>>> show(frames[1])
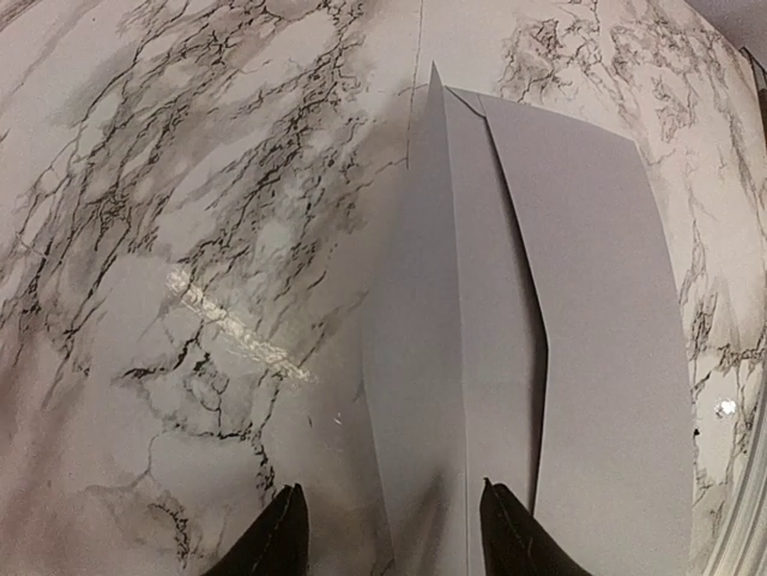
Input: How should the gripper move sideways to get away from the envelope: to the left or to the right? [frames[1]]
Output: left
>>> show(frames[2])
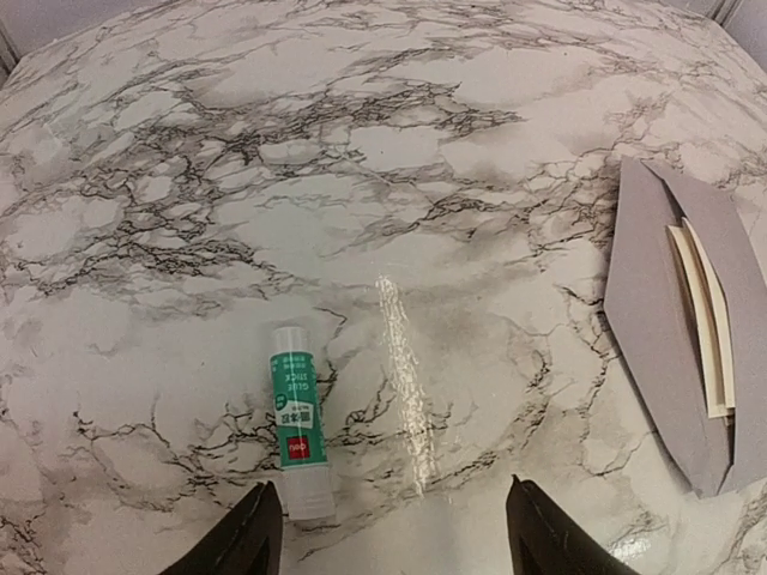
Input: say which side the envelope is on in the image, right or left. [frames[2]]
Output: right
